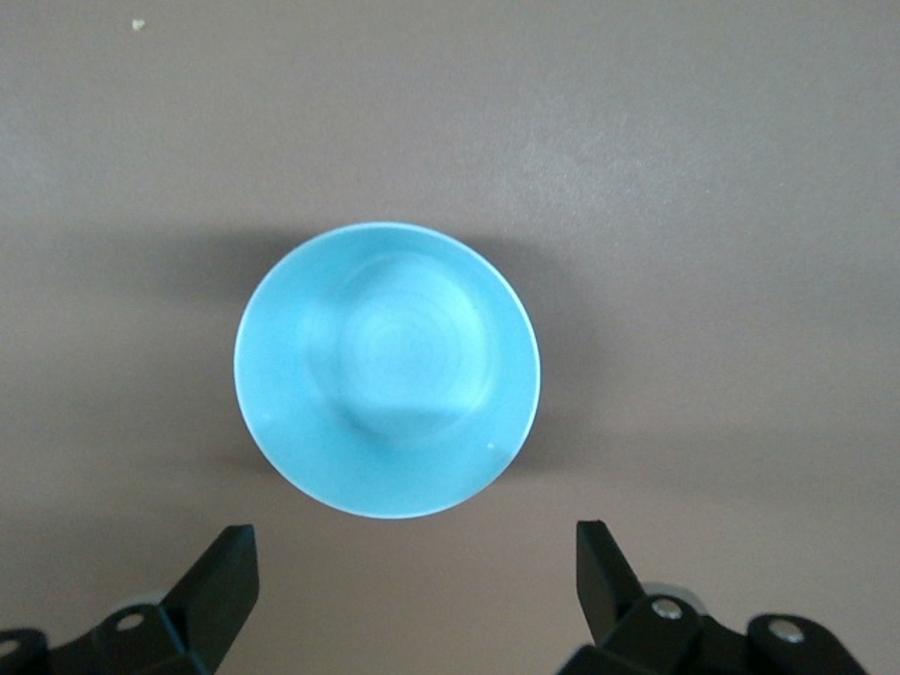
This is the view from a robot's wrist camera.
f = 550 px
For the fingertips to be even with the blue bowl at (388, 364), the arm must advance 96 millimeters.
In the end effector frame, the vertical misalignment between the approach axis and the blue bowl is 37 millimeters up.
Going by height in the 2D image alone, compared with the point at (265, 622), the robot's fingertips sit higher.
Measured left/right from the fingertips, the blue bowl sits 19 millimeters to the left.
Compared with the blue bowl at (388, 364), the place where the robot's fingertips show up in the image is lower.
